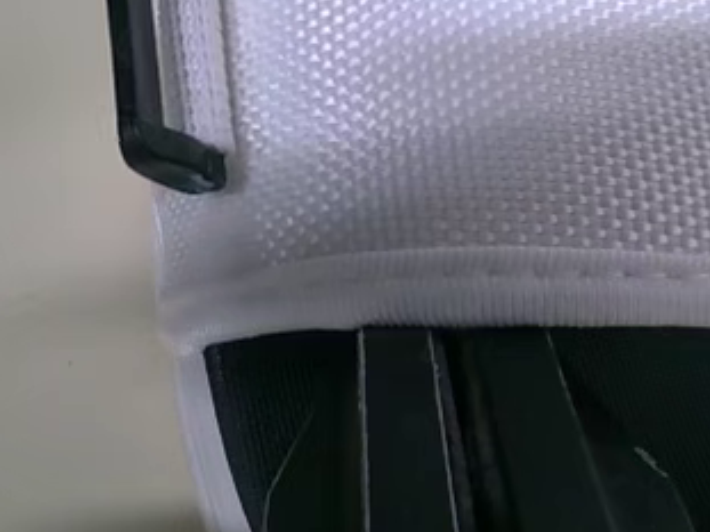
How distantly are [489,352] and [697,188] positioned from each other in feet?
0.09

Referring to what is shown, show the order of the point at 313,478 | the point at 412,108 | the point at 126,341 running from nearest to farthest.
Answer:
the point at 313,478
the point at 412,108
the point at 126,341

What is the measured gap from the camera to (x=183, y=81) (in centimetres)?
9.3

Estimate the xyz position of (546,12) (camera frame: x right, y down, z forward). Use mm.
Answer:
(20, -27, 93)

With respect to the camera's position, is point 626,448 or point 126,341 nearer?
point 626,448

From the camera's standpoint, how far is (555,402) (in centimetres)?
7.1

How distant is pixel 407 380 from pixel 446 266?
0.01 meters

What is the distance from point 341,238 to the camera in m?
0.09

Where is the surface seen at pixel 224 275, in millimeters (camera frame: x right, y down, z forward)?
(-15, 1, 100)

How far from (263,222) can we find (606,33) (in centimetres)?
4.1

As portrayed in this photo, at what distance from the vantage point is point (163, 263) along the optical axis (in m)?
0.11

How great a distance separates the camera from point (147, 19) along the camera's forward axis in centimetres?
9.1

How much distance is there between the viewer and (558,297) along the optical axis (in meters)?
0.08

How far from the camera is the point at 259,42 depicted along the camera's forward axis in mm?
99

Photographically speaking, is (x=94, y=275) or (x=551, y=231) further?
(x=94, y=275)

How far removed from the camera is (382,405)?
0.239ft

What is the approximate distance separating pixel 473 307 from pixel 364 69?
2.9cm

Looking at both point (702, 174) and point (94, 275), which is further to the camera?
point (94, 275)

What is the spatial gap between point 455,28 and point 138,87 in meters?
0.03

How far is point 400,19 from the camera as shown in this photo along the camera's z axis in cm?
9.5

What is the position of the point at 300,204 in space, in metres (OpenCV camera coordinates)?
(-0.006, -0.006, 0.094)

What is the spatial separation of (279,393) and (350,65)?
0.04 meters

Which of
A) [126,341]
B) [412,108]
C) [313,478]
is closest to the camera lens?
[313,478]
